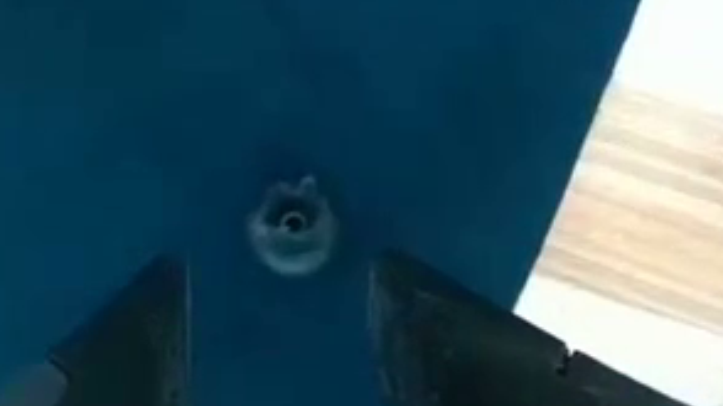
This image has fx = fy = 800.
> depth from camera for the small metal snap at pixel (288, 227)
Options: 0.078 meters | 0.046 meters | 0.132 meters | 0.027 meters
0.132 meters
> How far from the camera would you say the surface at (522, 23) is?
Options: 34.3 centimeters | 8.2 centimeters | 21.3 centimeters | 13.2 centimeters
13.2 centimeters
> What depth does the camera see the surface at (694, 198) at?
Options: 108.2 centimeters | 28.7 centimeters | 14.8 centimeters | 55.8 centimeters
14.8 centimeters
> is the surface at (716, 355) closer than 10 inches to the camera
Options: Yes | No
Yes
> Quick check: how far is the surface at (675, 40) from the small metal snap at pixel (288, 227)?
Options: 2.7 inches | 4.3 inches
2.7 inches
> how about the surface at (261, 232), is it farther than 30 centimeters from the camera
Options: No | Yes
No
